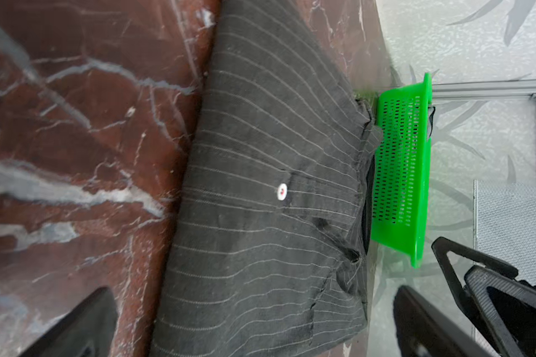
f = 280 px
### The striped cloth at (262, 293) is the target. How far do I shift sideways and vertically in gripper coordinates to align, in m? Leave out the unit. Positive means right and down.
[0.008, 0.111]

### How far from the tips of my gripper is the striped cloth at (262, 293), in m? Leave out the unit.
0.142

